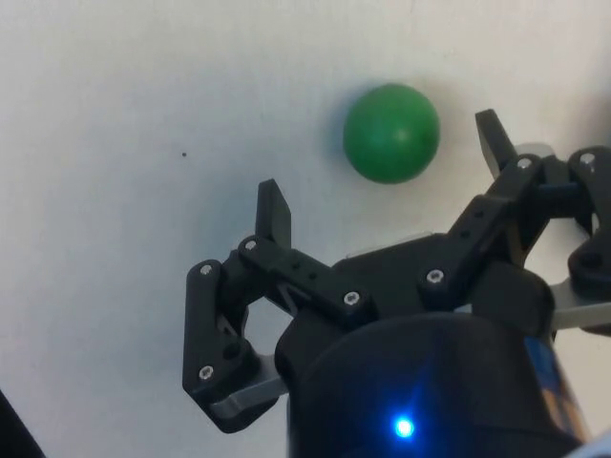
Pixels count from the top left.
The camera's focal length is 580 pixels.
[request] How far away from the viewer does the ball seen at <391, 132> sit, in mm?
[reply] 243 millimeters
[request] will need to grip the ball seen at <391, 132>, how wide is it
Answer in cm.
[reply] 4.2 centimeters
